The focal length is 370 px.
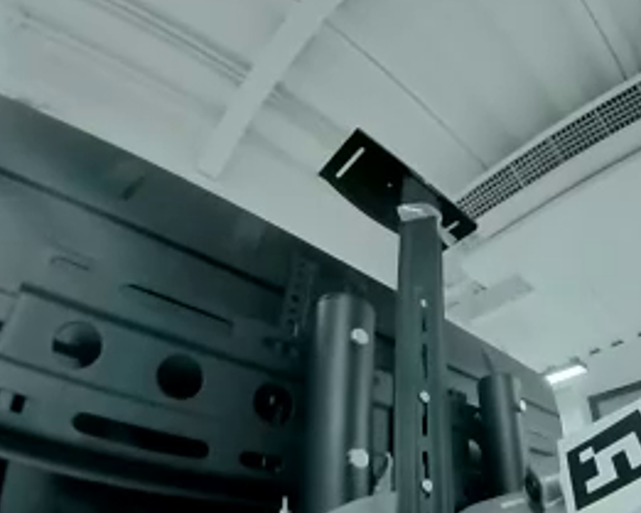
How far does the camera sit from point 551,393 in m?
0.70

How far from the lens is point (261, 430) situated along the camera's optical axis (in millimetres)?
249

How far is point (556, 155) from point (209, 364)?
59.46 inches

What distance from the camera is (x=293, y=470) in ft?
0.78

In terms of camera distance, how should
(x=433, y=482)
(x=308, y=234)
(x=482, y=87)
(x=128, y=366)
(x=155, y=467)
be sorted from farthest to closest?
1. (x=308, y=234)
2. (x=482, y=87)
3. (x=433, y=482)
4. (x=128, y=366)
5. (x=155, y=467)

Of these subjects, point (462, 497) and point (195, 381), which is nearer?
point (195, 381)

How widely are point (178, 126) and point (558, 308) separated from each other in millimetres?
2675

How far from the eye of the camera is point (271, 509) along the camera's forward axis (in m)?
0.23

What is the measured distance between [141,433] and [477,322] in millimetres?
2813

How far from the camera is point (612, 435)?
13.8 cm

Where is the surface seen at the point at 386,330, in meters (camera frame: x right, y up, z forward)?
(0.087, -0.098, 0.502)

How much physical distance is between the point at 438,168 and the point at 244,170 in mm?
940

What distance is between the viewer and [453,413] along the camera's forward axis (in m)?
0.35

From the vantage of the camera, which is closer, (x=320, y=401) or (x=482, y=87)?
(x=320, y=401)

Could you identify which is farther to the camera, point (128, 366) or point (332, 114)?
point (332, 114)

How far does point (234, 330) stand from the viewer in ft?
0.94

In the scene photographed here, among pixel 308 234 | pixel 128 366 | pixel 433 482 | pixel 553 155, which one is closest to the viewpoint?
pixel 128 366

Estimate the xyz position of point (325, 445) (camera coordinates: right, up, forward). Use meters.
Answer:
(-0.003, -0.117, 0.221)

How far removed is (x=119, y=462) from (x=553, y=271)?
202.1cm

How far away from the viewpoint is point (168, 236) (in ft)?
1.36

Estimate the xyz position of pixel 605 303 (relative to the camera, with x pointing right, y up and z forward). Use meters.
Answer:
(2.136, -0.223, 2.309)

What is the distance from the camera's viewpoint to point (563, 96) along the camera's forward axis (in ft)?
4.60

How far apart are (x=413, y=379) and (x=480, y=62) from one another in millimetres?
1494
